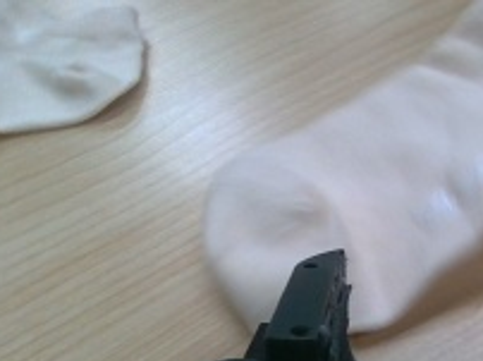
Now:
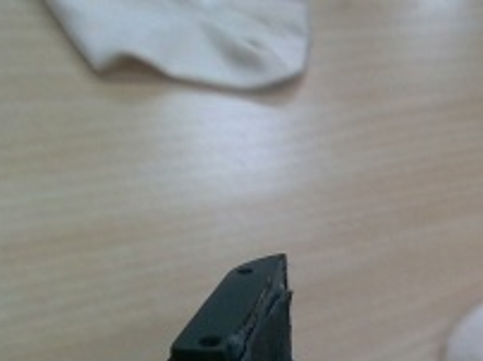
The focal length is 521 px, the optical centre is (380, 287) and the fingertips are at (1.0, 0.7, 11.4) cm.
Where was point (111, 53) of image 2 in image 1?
out of view
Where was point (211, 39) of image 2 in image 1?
[35, 77]
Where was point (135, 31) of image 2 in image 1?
out of view
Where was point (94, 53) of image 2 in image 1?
out of view
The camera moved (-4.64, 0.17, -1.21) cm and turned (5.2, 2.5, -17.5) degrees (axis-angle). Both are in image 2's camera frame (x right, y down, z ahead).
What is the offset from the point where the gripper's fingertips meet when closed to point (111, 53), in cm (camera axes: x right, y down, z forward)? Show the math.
In image 1: out of view, so can't triangulate
Depth: about 20.0 cm
Right of the camera: about -10.5 cm
Down from the camera: about -9.1 cm
From the fingertips = (right, down, depth) - fingertips = (-10.5, -9.1, 20.0) - (1.0, 0.7, 11.4) = (-11.5, -9.8, 8.6) cm
Between the fingers? no
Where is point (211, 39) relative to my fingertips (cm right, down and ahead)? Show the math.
In image 1: (35, 77)
Lens distortion: small
Without the rotation = (35, 77) rotated by (-5.2, -2.5, 17.5) degrees = (89, 30)
Disparity in x = 89 - 211 = -122 px
Pixels from centre = 89 - 380 = -291 px
Depth = (focal length * move right - pixels from centre * move ahead) / disparity = (521 * (-4.64) - (-291) * (-1.21)) / (-122) = (-2417.44 - 352.11) / (-122) = -2769.55 / (-122) = 22.7 cm
Right of the camera = (x - centre x) * depth / focal length = (211 - 380) * 22.7 / 521 = -7.4 cm
Down from the camera = (y - centre y) * depth / focal length = (39 - 287) * 22.7 / 521 = -10.8 cm
From the fingertips = (right, down, depth) - fingertips = (-7.4, -10.8, 22.7) - (1.0, 0.7, 11.4) = (-8.4, -11.5, 11.3) cm
Between the fingers? no
